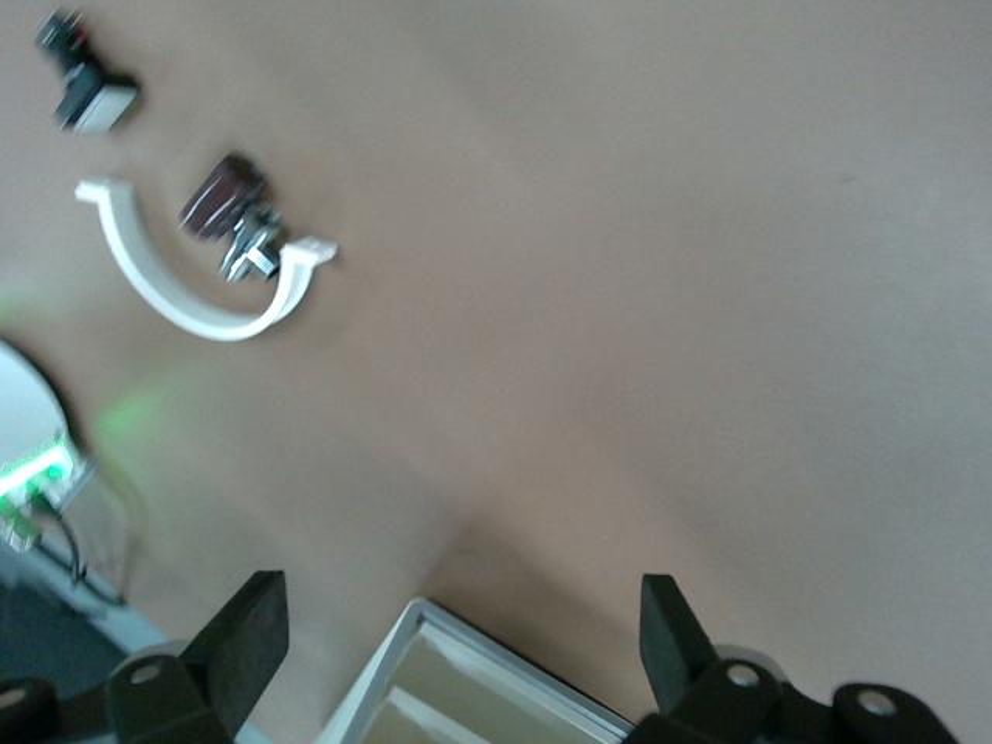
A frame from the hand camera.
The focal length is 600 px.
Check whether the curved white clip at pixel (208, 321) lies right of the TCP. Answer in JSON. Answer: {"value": false}
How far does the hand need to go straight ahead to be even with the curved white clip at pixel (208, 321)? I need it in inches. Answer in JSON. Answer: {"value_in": 11.6}
